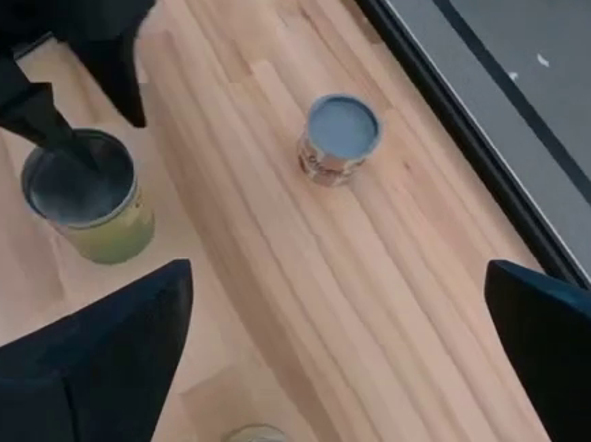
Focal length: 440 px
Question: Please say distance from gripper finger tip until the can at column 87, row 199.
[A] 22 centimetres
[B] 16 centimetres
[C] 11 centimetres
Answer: A

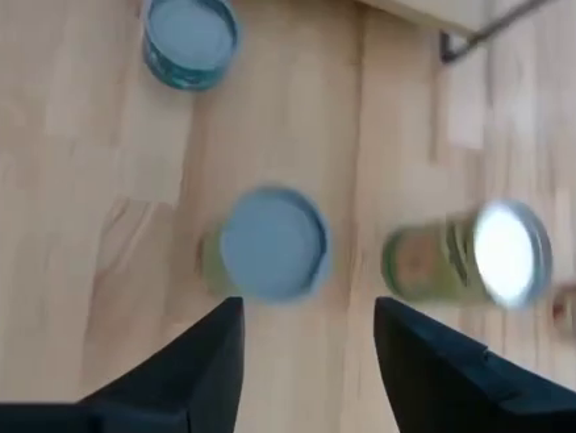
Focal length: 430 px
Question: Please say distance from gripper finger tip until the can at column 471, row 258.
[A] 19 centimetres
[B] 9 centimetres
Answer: A

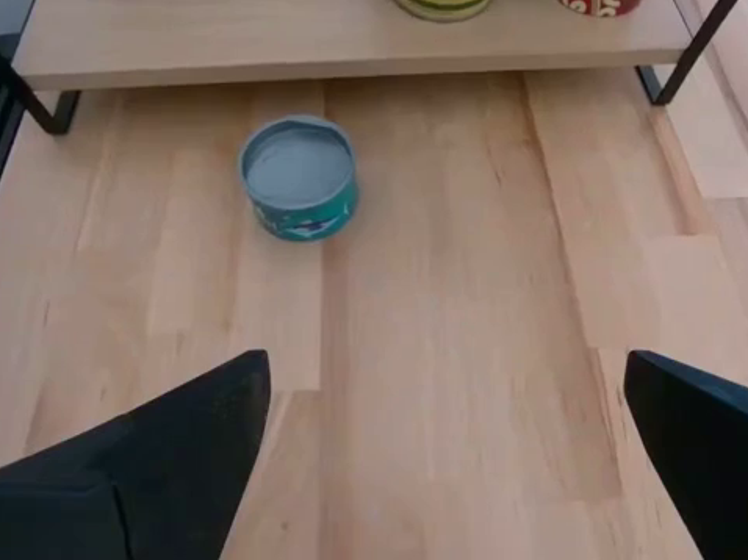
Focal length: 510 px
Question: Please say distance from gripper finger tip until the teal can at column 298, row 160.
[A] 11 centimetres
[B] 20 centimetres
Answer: B

